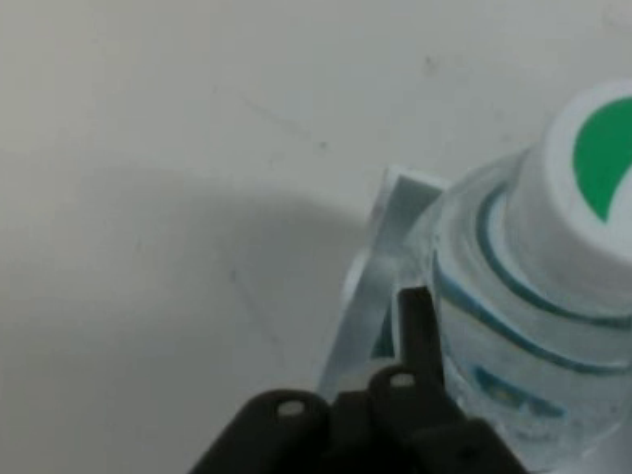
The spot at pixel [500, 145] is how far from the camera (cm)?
approx. 34.3 cm
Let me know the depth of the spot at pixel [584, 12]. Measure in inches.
approx. 14.1 in
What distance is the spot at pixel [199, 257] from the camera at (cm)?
approx. 33.2 cm
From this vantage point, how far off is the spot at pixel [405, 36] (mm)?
approx. 356 mm
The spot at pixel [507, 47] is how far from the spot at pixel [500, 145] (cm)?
approx. 3.9 cm
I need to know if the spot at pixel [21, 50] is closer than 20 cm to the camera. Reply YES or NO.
NO
